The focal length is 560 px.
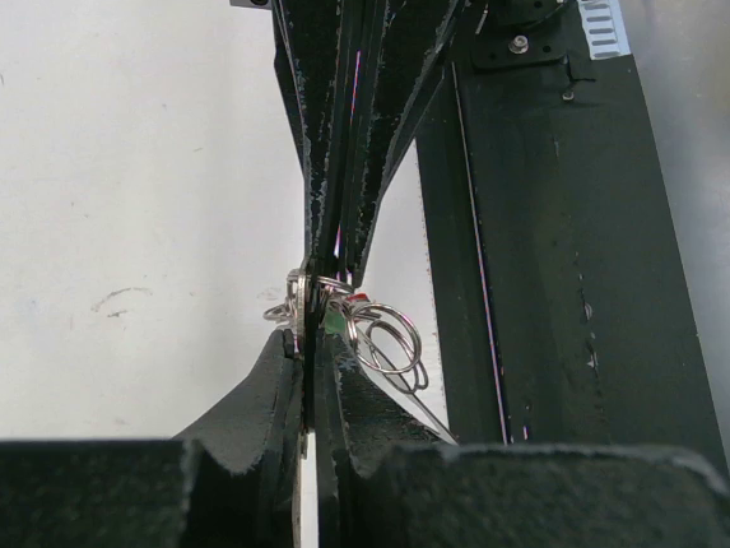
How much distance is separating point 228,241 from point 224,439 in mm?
341

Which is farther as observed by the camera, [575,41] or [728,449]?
[575,41]

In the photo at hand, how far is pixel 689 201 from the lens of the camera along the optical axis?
0.393 meters

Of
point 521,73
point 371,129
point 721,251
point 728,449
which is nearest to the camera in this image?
point 371,129

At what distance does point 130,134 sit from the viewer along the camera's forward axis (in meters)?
0.429

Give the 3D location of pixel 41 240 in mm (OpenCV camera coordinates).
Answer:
(-252, -26, 411)

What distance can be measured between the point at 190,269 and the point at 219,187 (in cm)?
6.6

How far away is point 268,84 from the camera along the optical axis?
17.03 inches

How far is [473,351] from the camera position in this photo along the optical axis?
1.239ft

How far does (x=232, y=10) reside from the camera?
45.2 cm

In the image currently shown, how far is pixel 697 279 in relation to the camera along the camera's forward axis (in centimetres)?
38.0

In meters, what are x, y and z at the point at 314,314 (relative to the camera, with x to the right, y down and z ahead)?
(-0.012, 0.009, 0.129)

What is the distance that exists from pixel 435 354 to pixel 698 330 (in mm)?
170

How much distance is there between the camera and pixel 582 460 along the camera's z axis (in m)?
0.034

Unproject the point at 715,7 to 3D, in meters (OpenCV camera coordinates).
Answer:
(0.259, -0.198, 0.428)

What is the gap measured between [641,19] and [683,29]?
0.030 meters

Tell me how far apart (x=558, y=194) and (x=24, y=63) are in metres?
0.449

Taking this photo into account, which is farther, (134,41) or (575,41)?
(134,41)

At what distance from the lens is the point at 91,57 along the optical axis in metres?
0.449

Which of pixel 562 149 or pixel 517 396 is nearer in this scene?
pixel 517 396

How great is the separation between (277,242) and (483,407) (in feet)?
0.597

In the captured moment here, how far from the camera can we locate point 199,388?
14.86 inches

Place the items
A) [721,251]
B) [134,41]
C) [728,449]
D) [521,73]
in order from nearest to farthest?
[728,449], [721,251], [521,73], [134,41]
